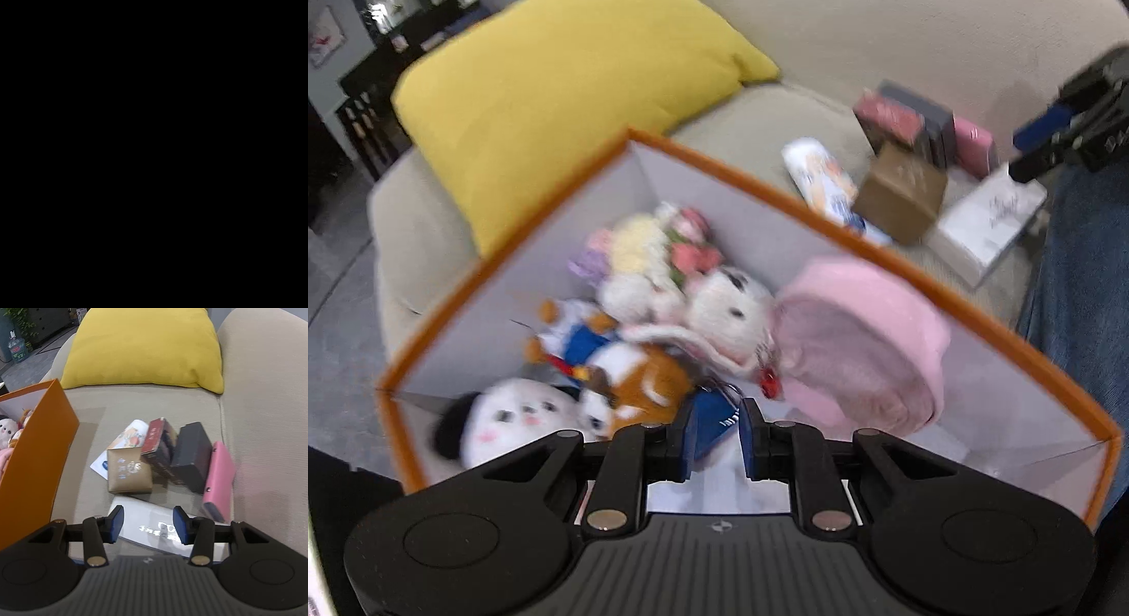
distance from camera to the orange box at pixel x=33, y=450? About 20.5 cm.
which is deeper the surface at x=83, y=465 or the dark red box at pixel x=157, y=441 The surface at x=83, y=465.
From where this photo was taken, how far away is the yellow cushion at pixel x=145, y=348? About 34.8 cm.
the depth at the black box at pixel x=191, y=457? About 20.9 cm.
